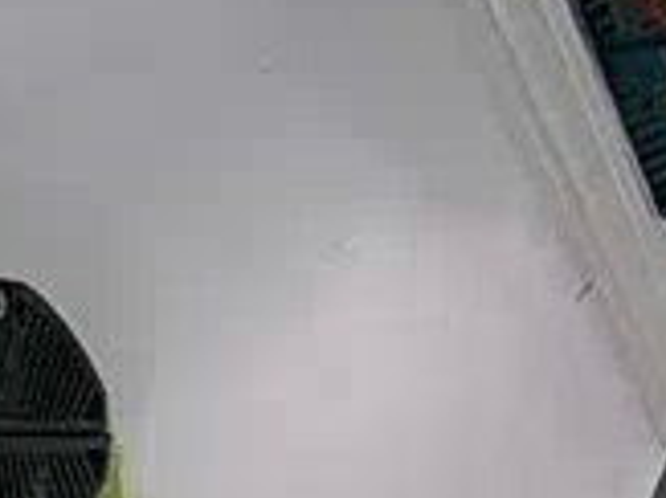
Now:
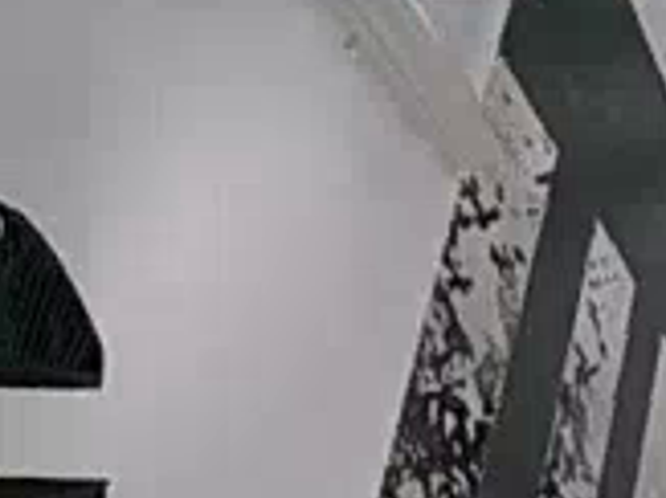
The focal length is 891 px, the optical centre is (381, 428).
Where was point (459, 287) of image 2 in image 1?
hidden
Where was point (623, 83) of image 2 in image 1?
out of view
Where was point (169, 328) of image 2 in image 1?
out of view
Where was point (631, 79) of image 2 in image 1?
out of view
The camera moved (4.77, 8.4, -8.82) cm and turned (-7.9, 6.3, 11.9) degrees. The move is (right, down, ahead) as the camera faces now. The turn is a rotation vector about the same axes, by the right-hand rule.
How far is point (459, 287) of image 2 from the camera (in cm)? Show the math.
Same point in image 1: hidden, so can't triangulate
Depth by eye ≈ 208.5 cm
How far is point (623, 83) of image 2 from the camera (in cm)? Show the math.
Same point in image 1: out of view, so can't triangulate
Depth by eye ≈ 291.0 cm
